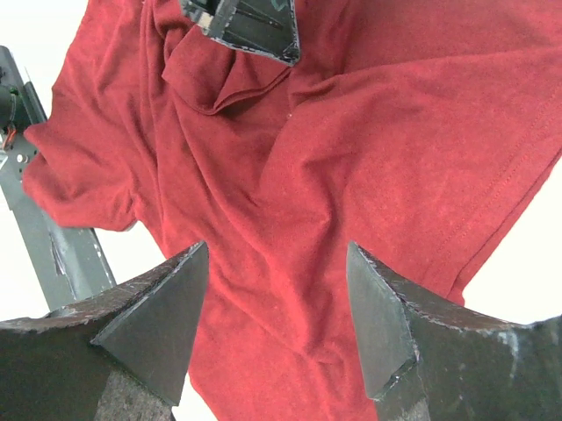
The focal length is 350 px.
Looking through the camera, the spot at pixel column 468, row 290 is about 241 mm away.
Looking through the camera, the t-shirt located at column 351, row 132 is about 265 mm away.
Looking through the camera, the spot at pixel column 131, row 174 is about 376 mm away.
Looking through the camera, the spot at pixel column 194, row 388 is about 341 mm away.
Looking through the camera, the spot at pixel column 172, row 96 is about 332 mm away.
